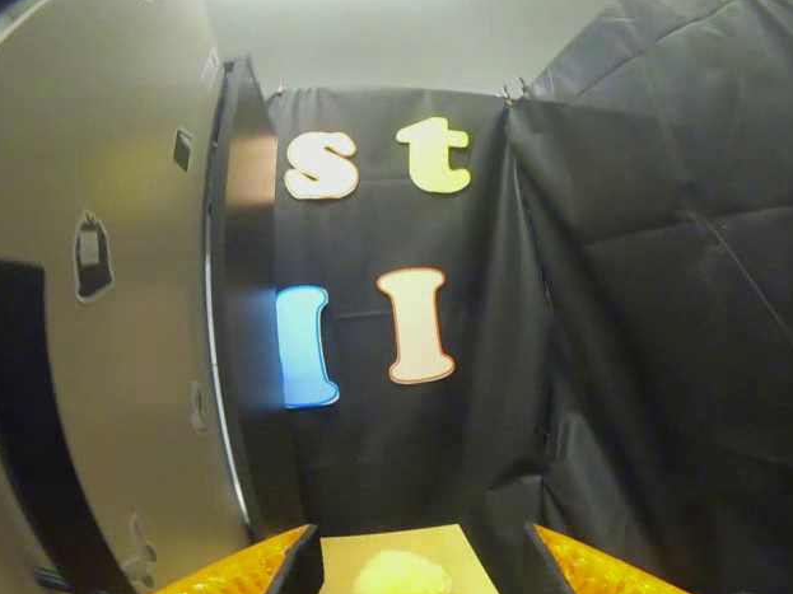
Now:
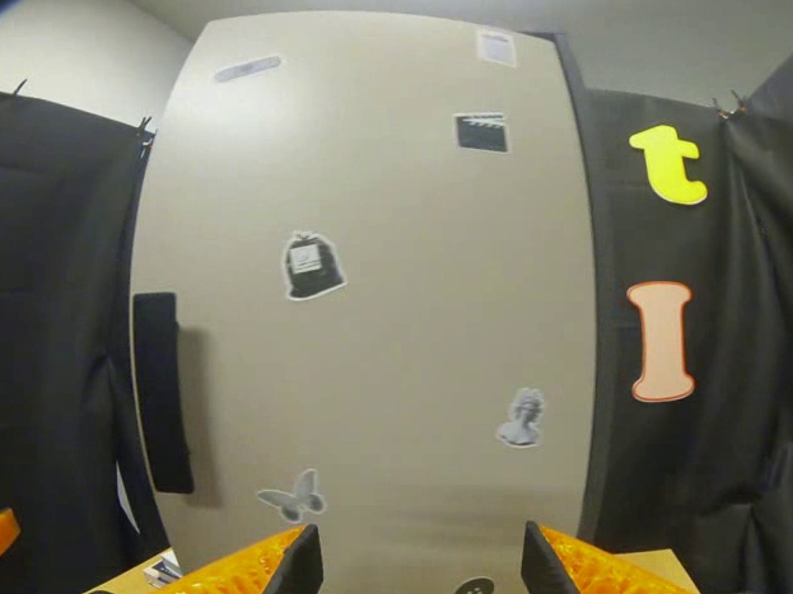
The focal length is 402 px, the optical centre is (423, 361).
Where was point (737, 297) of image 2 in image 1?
[502, 277]
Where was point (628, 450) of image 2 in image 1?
[396, 431]
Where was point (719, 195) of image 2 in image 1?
[487, 180]
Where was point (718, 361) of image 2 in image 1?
[484, 341]
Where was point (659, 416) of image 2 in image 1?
[424, 396]
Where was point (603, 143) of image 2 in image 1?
[371, 139]
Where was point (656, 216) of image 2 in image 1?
[410, 207]
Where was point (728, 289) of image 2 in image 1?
[492, 270]
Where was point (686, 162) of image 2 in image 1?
[453, 151]
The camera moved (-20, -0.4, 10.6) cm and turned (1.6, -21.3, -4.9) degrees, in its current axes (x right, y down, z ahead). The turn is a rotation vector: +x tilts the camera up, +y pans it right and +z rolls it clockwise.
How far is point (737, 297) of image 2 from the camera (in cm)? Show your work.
In image 1: (502, 277)
Lens distortion: too large to triangulate
Depth ≈ 75.2 cm
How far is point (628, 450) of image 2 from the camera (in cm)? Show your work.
In image 1: (396, 431)
Lens distortion: too large to triangulate
Depth ≈ 81.4 cm
